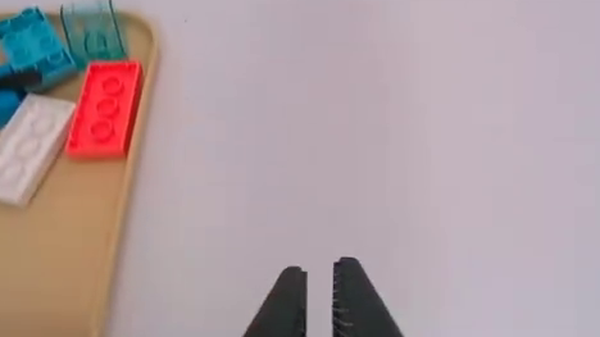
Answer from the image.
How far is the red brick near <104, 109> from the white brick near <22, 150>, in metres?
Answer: 0.048 m
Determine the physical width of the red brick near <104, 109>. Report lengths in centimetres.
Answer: 3.6 cm
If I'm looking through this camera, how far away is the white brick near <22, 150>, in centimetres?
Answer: 27.5 cm
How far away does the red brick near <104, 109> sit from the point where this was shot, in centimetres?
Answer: 29.3 cm
